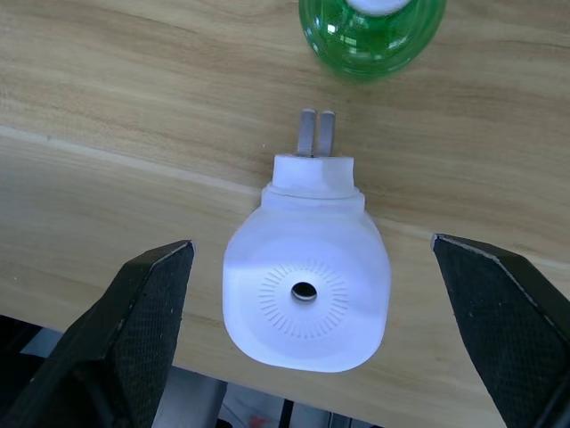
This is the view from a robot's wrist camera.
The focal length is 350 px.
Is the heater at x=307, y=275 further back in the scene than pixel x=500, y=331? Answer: Yes
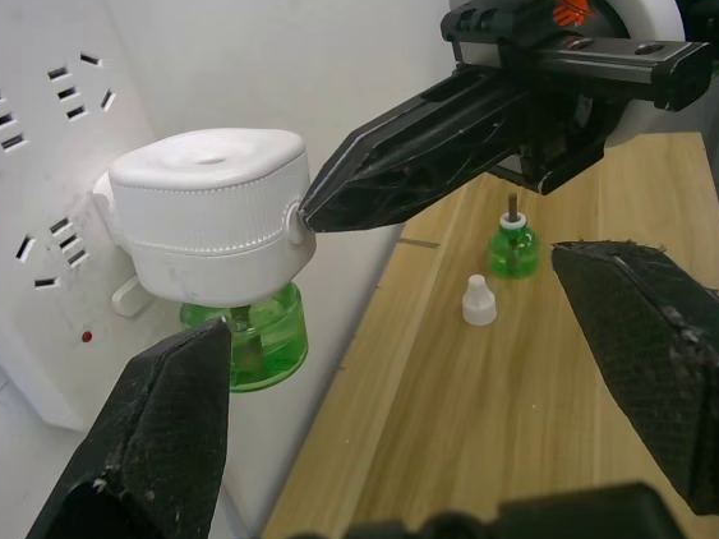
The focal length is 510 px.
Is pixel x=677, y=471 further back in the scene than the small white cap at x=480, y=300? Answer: No
